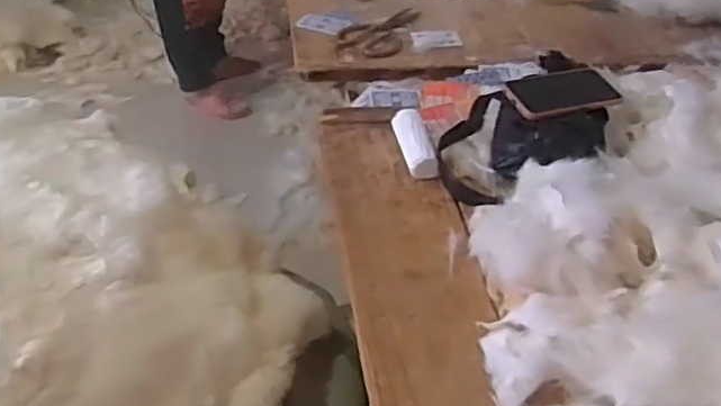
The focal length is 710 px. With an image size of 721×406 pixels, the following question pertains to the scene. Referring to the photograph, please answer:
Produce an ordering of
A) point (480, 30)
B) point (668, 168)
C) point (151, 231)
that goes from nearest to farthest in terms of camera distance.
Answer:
point (668, 168) < point (151, 231) < point (480, 30)

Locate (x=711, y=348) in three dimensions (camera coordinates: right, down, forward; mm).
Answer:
(308, 126, 613)

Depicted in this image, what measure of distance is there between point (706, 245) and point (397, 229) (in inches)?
13.70

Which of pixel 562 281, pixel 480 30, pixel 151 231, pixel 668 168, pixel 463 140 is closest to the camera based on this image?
pixel 562 281

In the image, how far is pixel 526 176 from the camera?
89.6cm

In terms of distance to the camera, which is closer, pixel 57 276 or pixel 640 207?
pixel 640 207

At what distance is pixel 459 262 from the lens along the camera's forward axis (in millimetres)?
839

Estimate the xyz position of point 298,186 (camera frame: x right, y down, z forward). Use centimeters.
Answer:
(-21.9, -6.7, 262.1)

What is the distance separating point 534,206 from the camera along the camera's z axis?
82.2 cm

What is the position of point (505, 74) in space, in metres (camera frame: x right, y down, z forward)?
(0.248, -0.219, 1.180)

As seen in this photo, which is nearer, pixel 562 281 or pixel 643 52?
pixel 562 281

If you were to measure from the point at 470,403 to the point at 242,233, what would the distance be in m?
0.746

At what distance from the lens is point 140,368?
101.8cm

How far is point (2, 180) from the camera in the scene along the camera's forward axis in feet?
3.707

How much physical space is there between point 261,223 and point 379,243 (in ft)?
5.091

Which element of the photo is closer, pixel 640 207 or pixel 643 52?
pixel 640 207

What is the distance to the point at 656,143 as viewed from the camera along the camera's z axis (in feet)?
3.160

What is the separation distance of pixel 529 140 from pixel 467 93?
9.10 inches

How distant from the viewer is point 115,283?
1062 millimetres

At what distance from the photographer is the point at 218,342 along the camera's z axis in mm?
1086

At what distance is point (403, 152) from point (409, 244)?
0.634 feet

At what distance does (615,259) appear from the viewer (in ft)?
2.600

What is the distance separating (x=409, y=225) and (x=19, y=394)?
518 mm
